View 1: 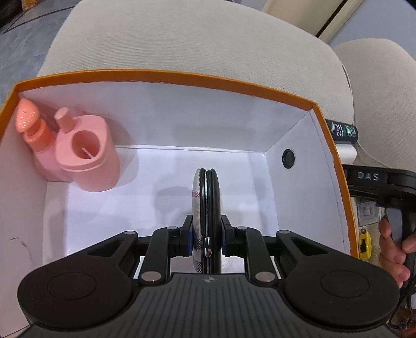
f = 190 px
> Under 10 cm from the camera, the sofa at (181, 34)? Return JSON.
{"estimate": false}
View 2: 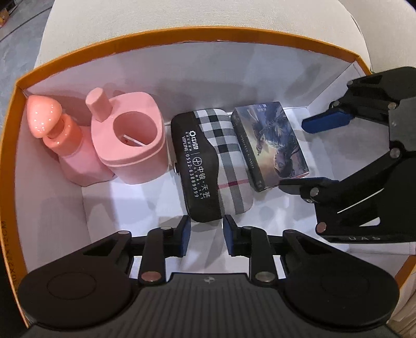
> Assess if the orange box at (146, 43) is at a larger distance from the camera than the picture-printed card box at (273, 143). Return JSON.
{"estimate": false}
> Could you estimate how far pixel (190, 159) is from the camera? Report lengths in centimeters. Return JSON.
{"estimate_cm": 14.4}
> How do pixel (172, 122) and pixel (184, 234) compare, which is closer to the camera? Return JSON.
{"estimate": "pixel (184, 234)"}
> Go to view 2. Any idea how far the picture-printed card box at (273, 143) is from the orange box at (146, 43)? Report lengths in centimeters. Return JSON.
{"estimate_cm": 12.0}
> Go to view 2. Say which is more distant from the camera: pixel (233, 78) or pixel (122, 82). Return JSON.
{"estimate": "pixel (233, 78)"}
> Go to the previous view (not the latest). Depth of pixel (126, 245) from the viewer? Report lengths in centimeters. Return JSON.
{"estimate_cm": 7.9}
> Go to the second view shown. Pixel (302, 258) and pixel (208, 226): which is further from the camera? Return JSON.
{"estimate": "pixel (208, 226)"}
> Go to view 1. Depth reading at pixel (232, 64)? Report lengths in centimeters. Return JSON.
{"estimate_cm": 24.2}
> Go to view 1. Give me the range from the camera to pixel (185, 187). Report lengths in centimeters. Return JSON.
{"estimate_cm": 20.7}
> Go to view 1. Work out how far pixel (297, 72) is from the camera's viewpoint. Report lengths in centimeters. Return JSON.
{"estimate_cm": 28.8}
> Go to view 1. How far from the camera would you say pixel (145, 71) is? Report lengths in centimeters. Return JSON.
{"estimate_cm": 12.3}
